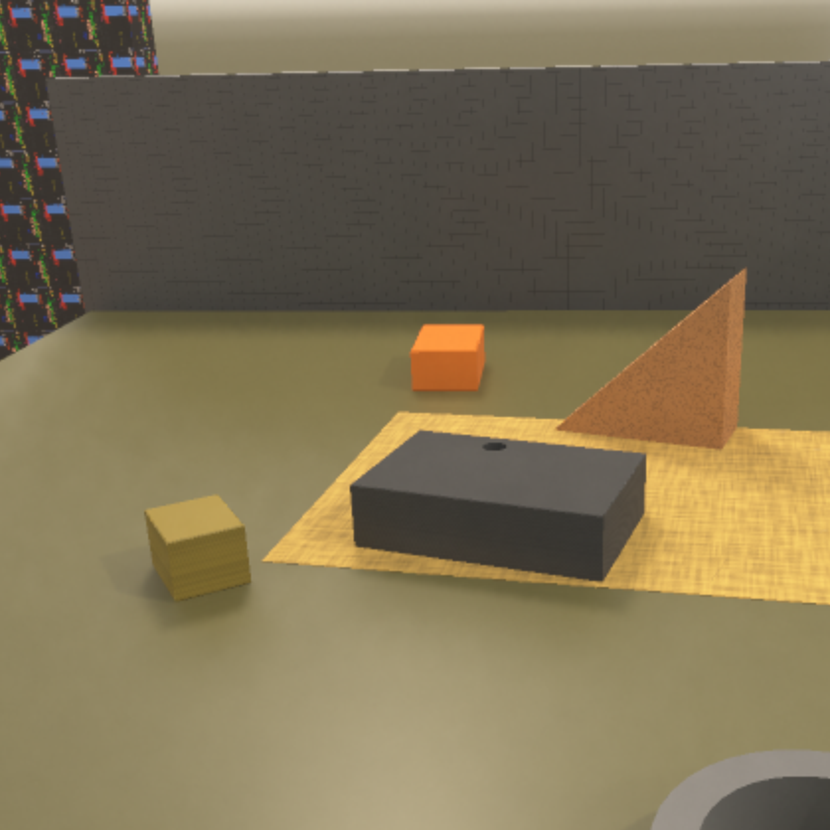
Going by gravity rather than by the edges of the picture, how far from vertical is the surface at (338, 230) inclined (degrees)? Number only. 0
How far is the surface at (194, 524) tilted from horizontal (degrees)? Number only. 1
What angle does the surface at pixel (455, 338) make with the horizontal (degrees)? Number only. 0
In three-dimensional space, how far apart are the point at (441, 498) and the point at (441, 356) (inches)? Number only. 11
